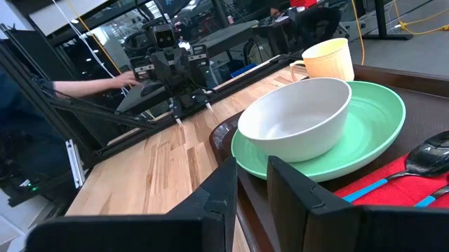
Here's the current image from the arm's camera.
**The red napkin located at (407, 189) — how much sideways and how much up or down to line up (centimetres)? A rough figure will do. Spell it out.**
right seventeen centimetres and down eight centimetres

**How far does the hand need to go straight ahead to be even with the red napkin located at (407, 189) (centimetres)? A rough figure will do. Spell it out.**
ten centimetres

